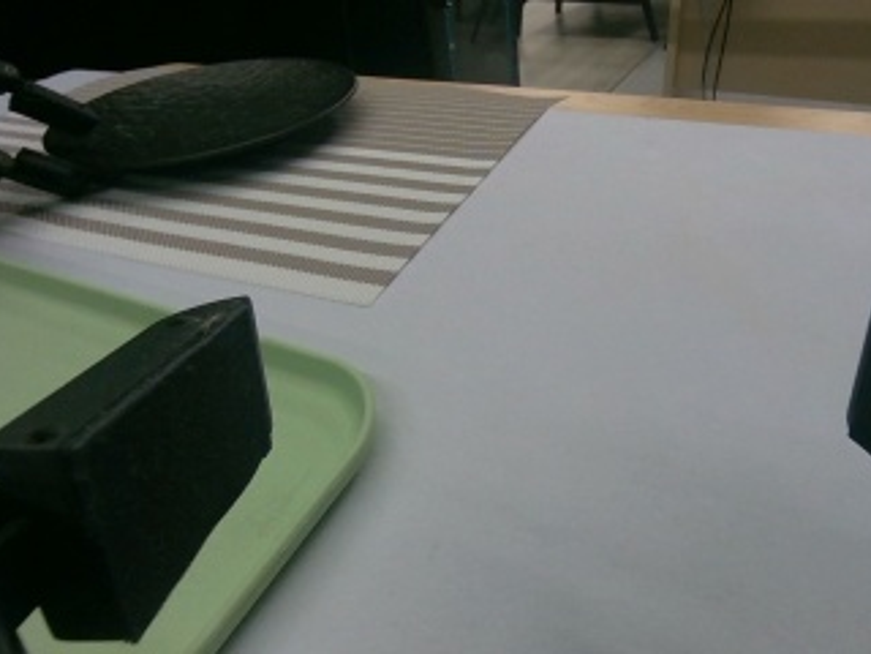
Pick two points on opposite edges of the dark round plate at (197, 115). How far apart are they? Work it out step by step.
True size ≈ 20.5 cm
Edge pixels: (48, 149), (356, 78)
Size in pixels = √((356 - 48)² + (149 - 78)²) = 316 px
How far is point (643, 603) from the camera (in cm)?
15.1
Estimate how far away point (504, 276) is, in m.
0.270
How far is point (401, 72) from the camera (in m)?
1.527
